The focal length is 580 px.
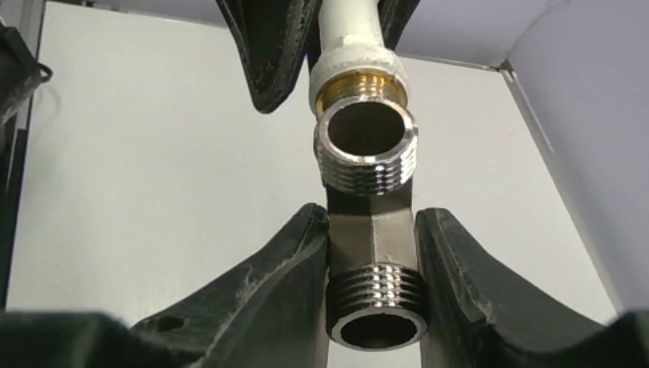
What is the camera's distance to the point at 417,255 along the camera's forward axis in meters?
0.12

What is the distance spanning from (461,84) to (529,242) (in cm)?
29.5

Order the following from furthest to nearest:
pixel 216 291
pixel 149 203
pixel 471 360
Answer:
pixel 149 203 > pixel 216 291 > pixel 471 360

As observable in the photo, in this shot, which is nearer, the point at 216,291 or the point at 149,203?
the point at 216,291

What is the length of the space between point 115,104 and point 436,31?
19.95 inches

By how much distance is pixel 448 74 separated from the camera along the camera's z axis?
0.93 meters

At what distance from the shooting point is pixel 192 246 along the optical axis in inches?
23.44

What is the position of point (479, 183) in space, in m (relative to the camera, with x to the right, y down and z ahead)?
(0.220, -0.001, 0.798)

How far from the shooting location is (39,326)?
3.6 cm

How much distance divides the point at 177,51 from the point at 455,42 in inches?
17.90

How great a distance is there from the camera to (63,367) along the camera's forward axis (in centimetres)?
3.4

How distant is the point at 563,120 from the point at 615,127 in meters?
0.10

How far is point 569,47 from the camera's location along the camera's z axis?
2.827ft

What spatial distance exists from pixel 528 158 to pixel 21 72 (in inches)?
26.89

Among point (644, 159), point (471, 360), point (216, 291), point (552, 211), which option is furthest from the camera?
point (552, 211)

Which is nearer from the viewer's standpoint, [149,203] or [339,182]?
[339,182]

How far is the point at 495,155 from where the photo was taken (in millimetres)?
844

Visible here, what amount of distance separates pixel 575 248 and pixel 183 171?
537 mm

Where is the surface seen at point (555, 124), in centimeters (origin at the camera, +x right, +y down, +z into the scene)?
(37.5, -9.6, 89.5)

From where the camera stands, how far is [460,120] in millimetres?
866

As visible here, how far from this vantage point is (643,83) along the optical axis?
736 mm

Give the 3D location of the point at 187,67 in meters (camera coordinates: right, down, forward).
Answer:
(-0.170, -0.147, 0.733)

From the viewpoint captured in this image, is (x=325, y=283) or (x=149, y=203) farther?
(x=149, y=203)
